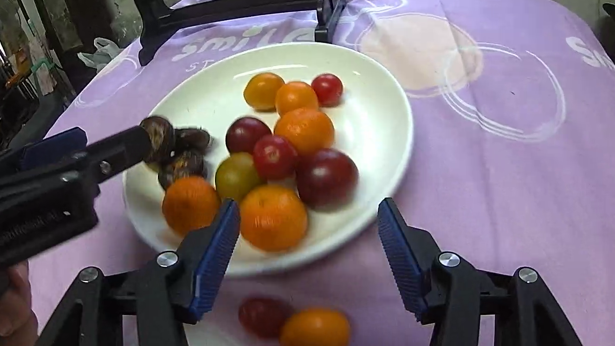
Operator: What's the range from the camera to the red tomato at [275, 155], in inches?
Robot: 6.9 inches.
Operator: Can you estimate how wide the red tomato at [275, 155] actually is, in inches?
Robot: It measures about 1.1 inches.
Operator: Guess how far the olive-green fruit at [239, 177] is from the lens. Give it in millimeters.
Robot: 186 millimeters or so.
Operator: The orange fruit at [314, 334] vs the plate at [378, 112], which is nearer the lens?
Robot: The orange fruit is closest.
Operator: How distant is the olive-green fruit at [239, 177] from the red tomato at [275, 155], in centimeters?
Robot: I'd say 3.2 centimeters.
